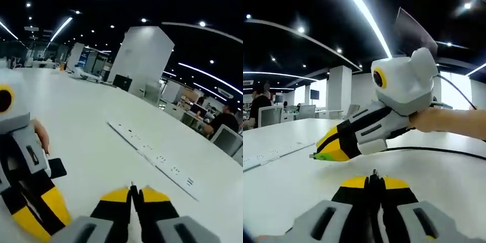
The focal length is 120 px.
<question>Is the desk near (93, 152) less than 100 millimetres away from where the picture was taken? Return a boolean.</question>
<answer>false</answer>
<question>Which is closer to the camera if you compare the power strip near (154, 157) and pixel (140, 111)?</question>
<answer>The power strip near (154, 157) is closer.</answer>
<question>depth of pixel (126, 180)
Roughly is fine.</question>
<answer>Somewhere near 163 millimetres.</answer>
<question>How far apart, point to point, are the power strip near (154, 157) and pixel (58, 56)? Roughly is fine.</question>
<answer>Looks like 6510 millimetres.</answer>
